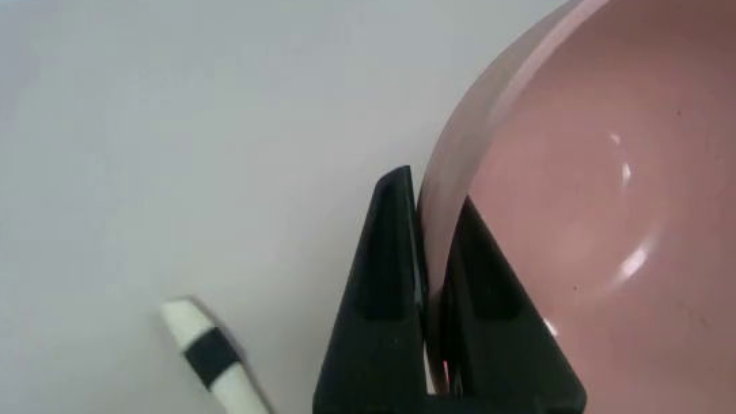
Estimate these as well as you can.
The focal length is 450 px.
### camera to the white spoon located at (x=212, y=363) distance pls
23.9cm.

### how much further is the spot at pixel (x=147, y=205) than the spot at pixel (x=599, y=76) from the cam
16.3cm.

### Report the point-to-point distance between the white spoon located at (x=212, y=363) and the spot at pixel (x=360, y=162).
16.8cm.

